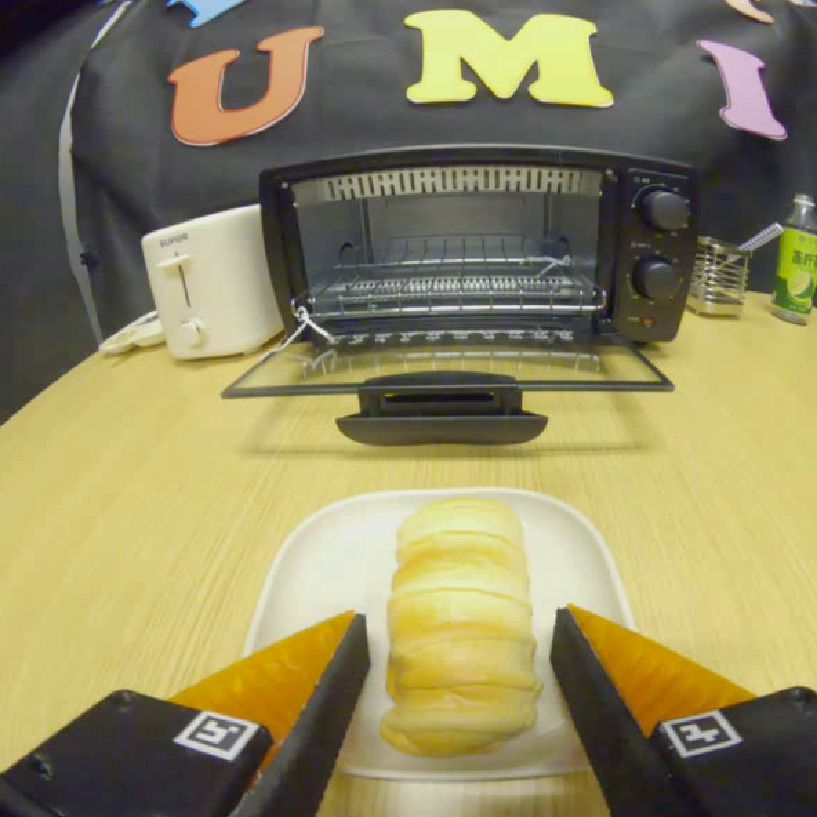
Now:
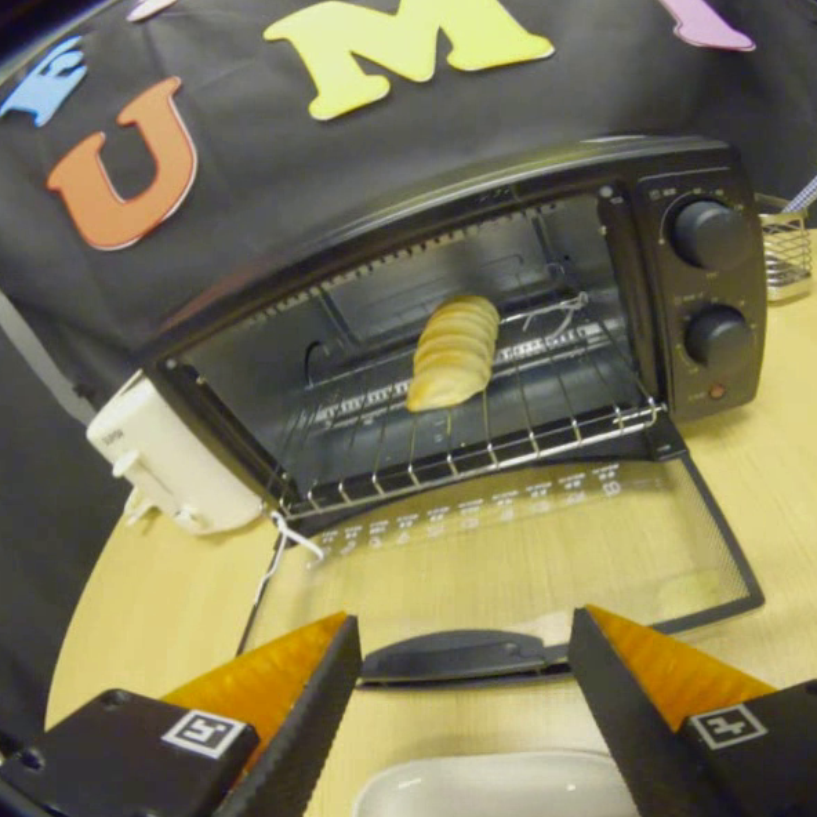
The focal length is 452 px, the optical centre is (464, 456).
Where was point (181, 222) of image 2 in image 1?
[259, 142]
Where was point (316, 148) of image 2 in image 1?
[396, 121]
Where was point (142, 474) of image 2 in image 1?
[174, 281]
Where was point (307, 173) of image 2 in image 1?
[381, 137]
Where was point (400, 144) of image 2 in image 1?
[463, 139]
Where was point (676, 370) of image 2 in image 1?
[623, 294]
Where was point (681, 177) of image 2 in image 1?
[656, 175]
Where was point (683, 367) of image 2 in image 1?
[628, 293]
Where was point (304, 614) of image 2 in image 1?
[275, 408]
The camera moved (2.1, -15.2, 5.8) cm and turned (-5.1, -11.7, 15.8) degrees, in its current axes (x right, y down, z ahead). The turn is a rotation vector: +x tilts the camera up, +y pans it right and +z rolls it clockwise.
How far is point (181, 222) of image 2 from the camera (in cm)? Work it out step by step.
Match in image 1: (259, 142)
Lens distortion: too large to triangulate
Depth: about 47.2 cm
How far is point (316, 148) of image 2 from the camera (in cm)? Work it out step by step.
Match in image 1: (396, 121)
Lens distortion: too large to triangulate
Depth: about 42.8 cm
